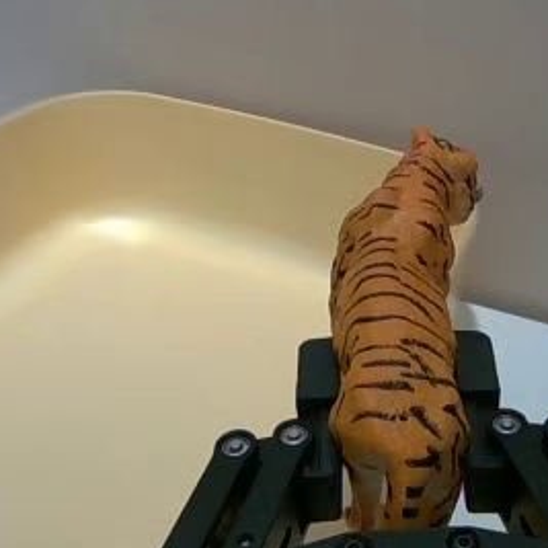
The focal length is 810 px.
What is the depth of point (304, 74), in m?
0.395
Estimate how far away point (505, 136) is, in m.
0.368
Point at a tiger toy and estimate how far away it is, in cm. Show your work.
Pixel: (403, 317)
Edge pixels: (332, 326), (454, 333)
Apparent size = sqrt((454 - 332)**2 + (333 - 326)**2) = 122 px
True size ~ 2.4 cm
Depth = focal length * true size / apparent size = 810 * 2.4 / 122 = 15.9 cm
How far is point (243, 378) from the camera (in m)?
0.367
